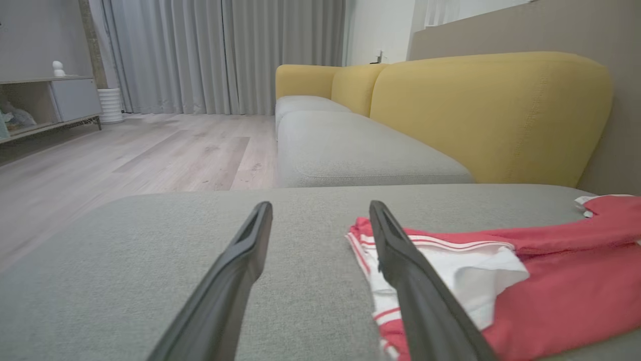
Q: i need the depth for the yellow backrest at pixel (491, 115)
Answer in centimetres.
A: 71cm
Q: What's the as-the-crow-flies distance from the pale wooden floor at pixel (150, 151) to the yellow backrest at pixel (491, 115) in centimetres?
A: 208cm
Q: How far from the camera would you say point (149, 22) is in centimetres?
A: 281cm
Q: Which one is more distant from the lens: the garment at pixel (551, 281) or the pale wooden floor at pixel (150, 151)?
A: the pale wooden floor
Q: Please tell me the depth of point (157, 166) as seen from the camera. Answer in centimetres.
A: 153cm
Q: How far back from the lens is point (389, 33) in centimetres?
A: 197cm
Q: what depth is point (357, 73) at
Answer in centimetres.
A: 183cm
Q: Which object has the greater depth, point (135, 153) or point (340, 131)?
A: point (135, 153)
